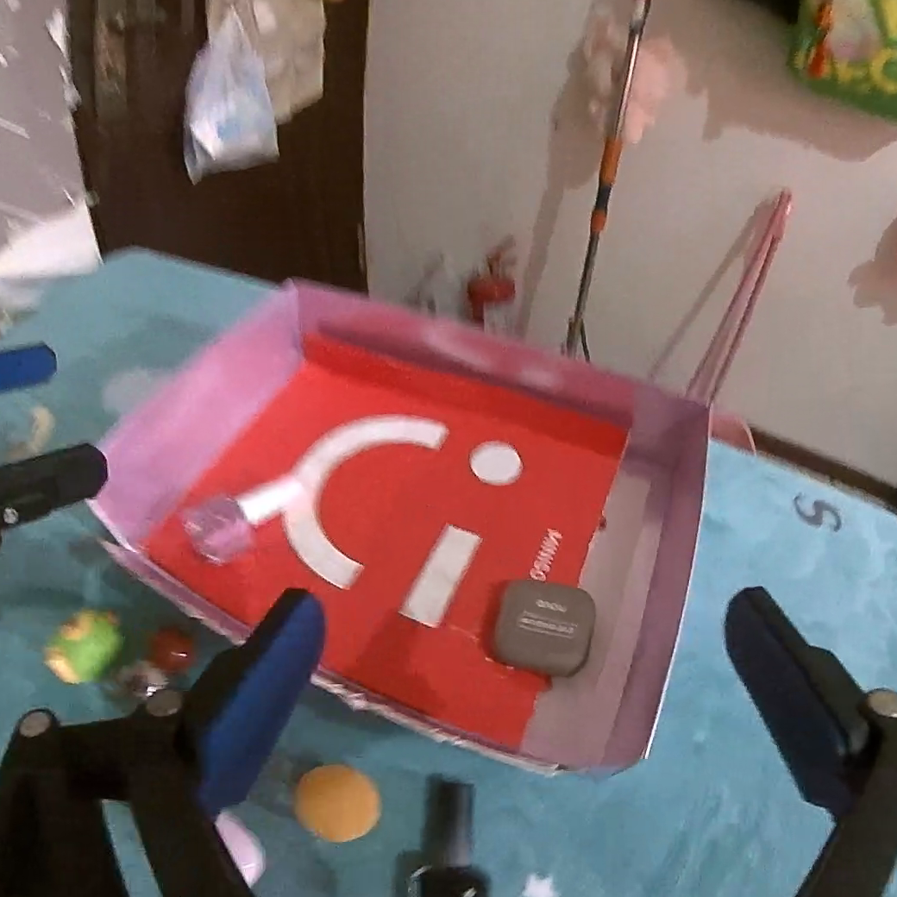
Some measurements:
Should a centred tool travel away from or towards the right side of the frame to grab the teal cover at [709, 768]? Towards.
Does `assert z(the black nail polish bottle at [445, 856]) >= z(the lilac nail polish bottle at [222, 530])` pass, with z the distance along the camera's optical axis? No.
